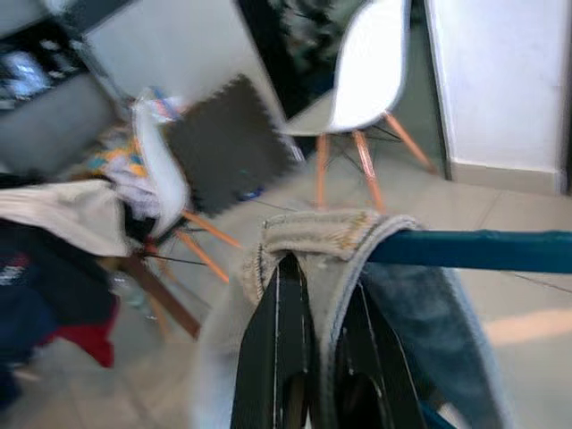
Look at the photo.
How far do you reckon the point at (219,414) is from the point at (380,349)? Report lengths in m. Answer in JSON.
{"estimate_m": 0.075}
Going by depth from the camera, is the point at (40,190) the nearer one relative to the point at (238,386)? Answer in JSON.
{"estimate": false}
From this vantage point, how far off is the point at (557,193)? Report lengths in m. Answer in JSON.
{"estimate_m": 1.096}
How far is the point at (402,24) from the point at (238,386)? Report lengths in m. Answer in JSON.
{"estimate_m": 1.104}
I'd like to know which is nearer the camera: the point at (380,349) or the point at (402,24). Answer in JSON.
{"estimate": "point at (380,349)"}
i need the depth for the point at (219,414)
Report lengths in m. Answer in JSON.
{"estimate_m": 0.121}
